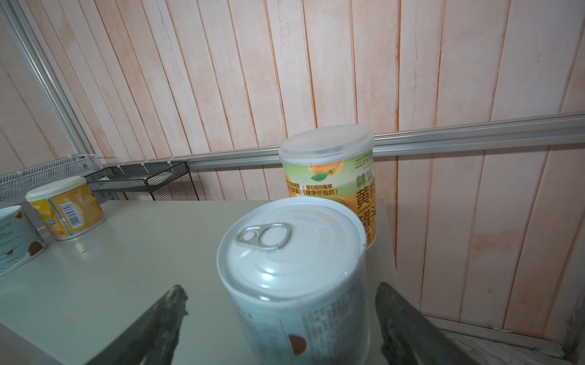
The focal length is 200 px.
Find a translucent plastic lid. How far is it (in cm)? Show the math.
Position in the image: (326, 145)
Endpoints: (279, 153), (373, 136)
Apparent size = √((373 - 279)² + (153 - 136)²) = 96 px
True size ≈ 7.0 cm
Depth = focal length · true size / apparent size = 200 · 7.0 / 96 = 14.6 cm
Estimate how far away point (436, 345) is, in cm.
6.1
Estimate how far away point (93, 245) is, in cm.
27.8
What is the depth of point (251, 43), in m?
0.394
